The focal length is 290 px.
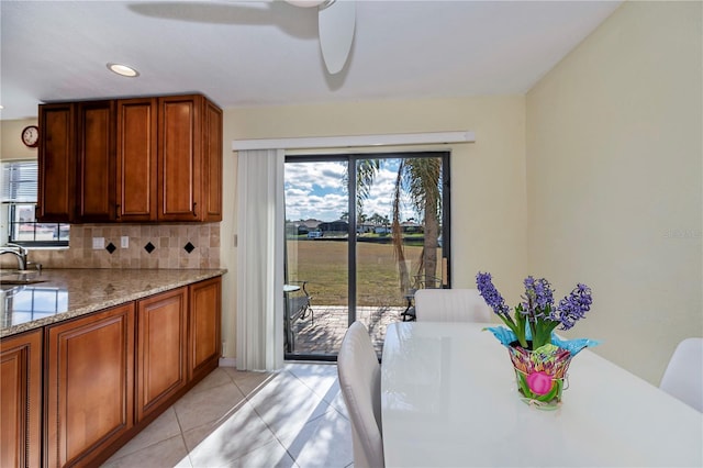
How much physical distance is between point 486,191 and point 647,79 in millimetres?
1262

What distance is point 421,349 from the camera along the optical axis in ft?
4.41

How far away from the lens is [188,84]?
7.73 feet

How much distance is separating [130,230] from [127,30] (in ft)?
6.03

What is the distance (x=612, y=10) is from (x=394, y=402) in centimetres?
225

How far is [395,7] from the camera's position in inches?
60.9

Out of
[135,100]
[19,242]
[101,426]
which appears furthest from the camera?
[19,242]

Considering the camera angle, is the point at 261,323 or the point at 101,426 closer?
the point at 101,426

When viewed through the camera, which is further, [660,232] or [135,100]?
[135,100]

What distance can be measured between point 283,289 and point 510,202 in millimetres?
2215

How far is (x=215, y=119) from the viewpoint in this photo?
2748 millimetres

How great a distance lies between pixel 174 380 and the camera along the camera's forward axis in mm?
2162

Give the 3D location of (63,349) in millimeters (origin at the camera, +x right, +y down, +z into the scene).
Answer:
(-1339, 538, 1362)

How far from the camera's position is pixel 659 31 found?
136 centimetres

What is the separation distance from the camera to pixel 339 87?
245 centimetres

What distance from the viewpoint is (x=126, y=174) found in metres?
2.52

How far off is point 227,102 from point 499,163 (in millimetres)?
2526

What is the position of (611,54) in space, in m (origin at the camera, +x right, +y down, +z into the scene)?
(1.45, -1.00, 1.64)

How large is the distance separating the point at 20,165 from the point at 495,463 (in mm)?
4687

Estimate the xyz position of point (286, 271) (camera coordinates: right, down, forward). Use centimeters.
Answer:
(-66, 38, 294)

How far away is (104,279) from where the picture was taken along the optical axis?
223cm

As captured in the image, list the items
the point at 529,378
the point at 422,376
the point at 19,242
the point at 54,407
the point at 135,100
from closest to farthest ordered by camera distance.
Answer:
the point at 529,378, the point at 422,376, the point at 54,407, the point at 135,100, the point at 19,242

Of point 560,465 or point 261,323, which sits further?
point 261,323
